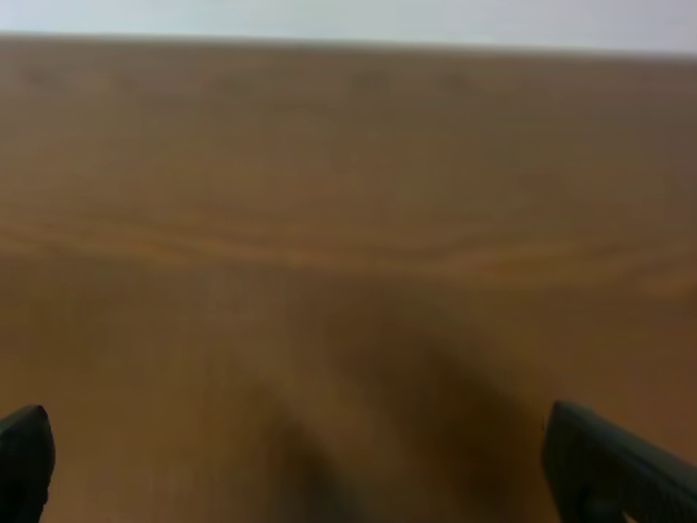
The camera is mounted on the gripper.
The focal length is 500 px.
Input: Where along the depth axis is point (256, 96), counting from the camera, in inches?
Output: 17.5 in
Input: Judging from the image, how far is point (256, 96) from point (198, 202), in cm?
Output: 15.3 cm
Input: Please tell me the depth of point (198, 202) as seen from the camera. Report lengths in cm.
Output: 33.8 cm
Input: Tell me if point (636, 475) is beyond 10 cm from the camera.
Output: no
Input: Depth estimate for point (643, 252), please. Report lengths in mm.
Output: 335 mm
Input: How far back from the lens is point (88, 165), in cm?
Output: 35.9 cm
